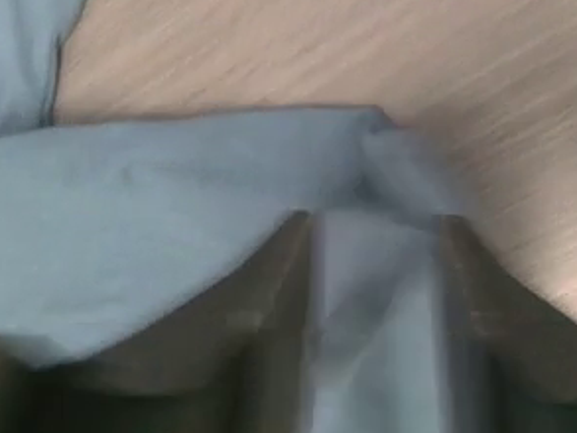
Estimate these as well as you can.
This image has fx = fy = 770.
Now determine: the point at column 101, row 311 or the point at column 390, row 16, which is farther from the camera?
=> The point at column 101, row 311
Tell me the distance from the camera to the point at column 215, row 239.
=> About 0.309 m
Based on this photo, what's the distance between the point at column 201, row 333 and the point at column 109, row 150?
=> About 0.269 m
